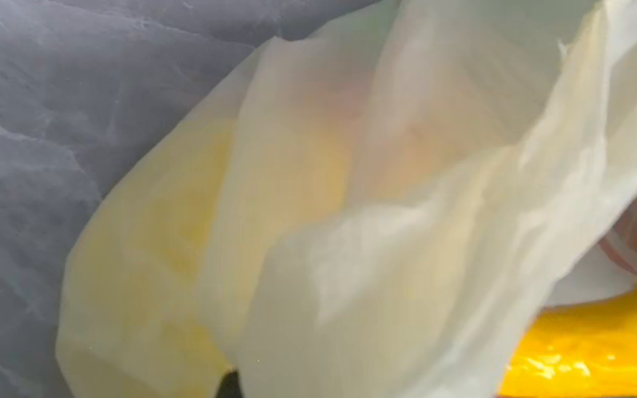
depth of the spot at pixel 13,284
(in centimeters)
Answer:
16.5 centimeters
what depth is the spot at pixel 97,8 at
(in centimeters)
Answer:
20.1 centimeters
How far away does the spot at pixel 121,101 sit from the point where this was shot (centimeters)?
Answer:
19.6 centimeters
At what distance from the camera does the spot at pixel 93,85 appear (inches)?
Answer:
7.6 inches
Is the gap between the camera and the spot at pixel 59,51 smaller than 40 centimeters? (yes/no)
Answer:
Yes
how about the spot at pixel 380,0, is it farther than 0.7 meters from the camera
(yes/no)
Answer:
No
